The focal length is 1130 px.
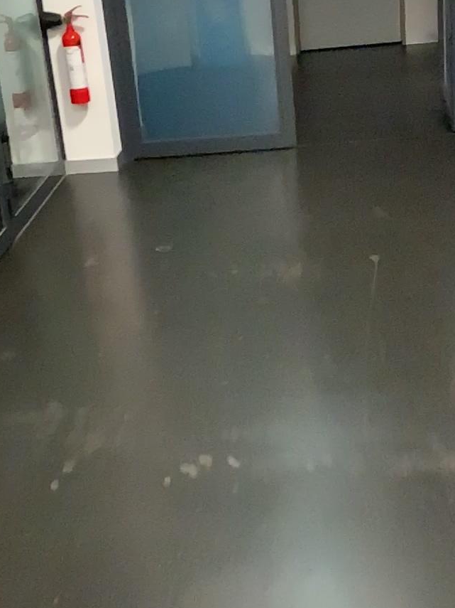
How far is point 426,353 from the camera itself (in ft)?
12.5

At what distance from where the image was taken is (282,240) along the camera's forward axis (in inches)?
196

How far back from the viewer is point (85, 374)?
394 cm

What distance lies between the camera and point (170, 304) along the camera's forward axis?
444 centimetres

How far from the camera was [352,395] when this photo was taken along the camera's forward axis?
357cm

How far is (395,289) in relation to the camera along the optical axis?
171 inches
